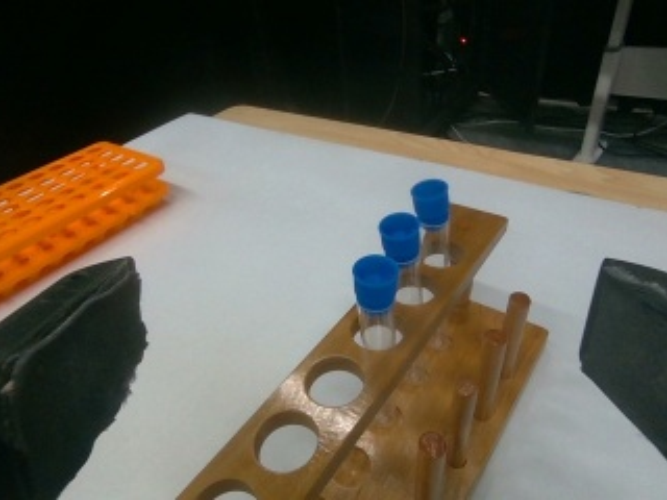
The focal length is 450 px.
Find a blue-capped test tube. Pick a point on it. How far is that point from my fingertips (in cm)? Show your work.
Where the fingertips would meet: at (349, 275), depth ≈ 11.2 cm
Blue-capped test tube: at (374, 269), depth ≈ 16.6 cm
Forward = object depth - fingertip depth = 16.6 - 11.2 = 5.4 cm
Right of the fingertips ≈ 1.3 cm
Down from the fingertips ≈ 0.1 cm
Straight-line distance = √(forward² + right² + down²) = √(5.4² + 1.3² + 0.1²) = 5.6 cm
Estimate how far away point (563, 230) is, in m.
0.36
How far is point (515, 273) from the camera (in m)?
0.33
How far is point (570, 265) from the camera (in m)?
0.33
